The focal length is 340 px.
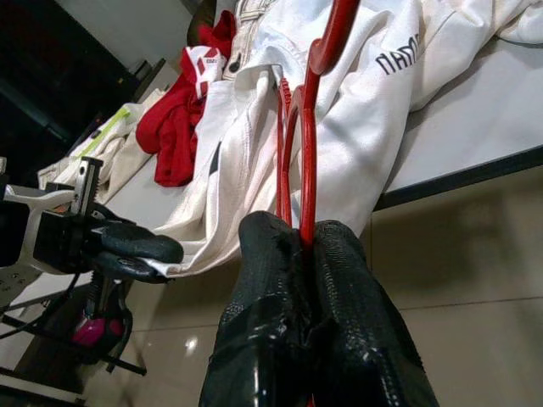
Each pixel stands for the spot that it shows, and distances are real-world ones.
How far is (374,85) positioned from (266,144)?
91 mm

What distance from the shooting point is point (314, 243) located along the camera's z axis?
8.2cm

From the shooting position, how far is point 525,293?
0.780m

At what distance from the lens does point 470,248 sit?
878mm

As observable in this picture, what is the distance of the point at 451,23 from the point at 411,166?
0.344ft

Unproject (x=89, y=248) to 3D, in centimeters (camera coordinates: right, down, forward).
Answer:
(-13.6, 3.6, 25.5)

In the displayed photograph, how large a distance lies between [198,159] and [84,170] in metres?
0.159

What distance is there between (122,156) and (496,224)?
921mm

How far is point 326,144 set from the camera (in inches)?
9.56

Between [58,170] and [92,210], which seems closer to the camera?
[92,210]

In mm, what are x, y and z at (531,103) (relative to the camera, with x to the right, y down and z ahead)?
(166, -62, 218)

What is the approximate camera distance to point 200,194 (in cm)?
30.2

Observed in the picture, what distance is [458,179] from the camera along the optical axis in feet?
0.740

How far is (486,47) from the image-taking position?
26.6cm

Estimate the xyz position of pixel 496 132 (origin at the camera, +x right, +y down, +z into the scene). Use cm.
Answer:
(14.6, -4.4, 22.1)

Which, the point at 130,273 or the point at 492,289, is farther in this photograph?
the point at 492,289

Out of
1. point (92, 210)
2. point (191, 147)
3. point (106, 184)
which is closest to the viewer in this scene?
point (92, 210)

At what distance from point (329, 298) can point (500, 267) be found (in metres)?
0.949

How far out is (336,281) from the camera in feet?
0.217

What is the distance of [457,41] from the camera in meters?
0.244

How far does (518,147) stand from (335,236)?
7.41 inches

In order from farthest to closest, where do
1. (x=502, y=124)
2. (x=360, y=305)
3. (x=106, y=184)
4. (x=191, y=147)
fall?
(x=106, y=184) > (x=191, y=147) > (x=502, y=124) > (x=360, y=305)

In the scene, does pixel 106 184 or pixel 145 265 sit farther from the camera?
pixel 106 184
